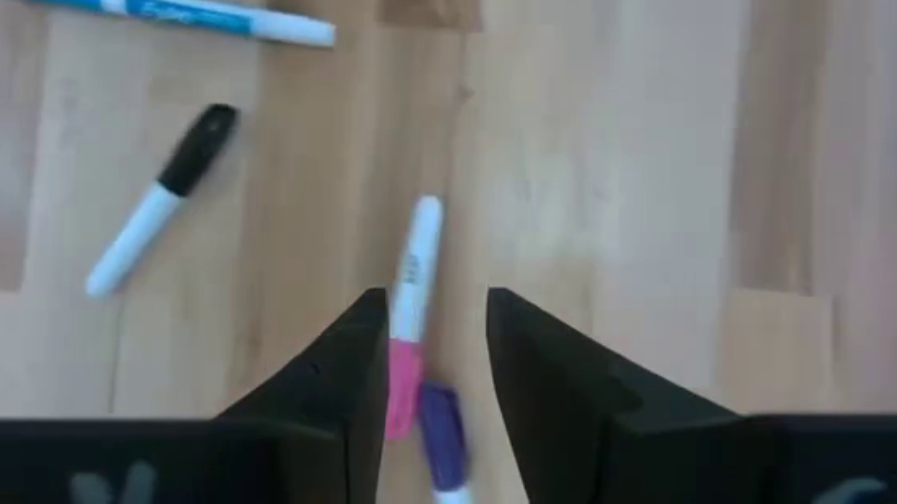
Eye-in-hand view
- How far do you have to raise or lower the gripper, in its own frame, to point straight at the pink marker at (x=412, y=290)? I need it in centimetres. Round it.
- Down by 3 centimetres
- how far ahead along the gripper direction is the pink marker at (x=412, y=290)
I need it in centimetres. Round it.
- 7 centimetres
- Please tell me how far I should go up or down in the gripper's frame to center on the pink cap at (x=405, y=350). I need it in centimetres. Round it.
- Down by 5 centimetres
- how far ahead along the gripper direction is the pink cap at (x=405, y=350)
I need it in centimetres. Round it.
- 6 centimetres
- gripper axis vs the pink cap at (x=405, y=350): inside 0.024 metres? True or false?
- False
